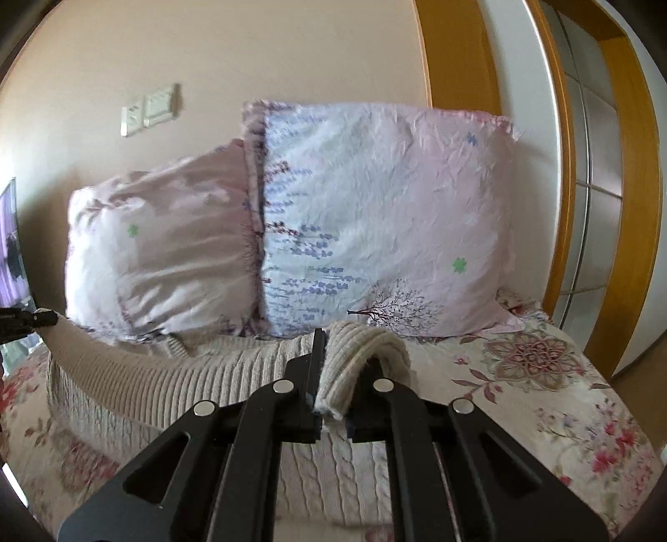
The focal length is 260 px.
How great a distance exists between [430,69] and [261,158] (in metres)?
0.364

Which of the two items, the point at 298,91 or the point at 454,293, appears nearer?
the point at 454,293

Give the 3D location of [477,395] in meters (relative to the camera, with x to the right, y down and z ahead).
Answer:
(0.181, 0.156, 0.256)

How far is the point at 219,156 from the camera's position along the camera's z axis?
353 millimetres

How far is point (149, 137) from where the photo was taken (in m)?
0.399

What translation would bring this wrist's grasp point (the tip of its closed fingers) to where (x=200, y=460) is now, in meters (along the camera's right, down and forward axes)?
(-0.038, 0.016, -0.079)

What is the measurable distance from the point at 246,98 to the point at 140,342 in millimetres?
499

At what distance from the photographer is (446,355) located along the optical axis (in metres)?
0.342

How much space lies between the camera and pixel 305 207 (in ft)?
1.165

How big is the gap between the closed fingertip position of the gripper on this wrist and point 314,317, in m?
0.249

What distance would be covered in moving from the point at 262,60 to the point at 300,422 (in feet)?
1.850

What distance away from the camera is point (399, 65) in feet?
1.203

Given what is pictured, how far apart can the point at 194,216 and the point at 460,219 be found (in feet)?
1.294

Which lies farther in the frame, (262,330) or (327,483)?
(262,330)

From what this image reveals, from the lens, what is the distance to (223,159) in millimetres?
356

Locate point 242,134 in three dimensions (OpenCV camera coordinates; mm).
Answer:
(-170, -257, 411)

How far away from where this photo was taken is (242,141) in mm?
372

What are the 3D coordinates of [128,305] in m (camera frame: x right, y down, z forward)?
(-0.350, 0.059, 0.334)

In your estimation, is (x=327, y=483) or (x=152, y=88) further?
(x=152, y=88)

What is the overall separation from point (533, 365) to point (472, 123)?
15.74 inches

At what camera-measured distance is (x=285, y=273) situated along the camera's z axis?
0.374 m

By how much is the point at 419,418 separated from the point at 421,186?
12.89 inches

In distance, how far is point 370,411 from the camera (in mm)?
72

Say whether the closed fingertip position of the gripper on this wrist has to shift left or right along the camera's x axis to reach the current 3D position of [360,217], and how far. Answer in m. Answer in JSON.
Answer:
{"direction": "right", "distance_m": 0.036}

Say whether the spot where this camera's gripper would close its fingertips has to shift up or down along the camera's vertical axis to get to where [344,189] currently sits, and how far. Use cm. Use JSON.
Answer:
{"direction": "up", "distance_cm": 14.9}

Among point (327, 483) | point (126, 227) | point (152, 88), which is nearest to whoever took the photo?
point (327, 483)

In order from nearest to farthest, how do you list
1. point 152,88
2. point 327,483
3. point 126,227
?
1. point 327,483
2. point 126,227
3. point 152,88
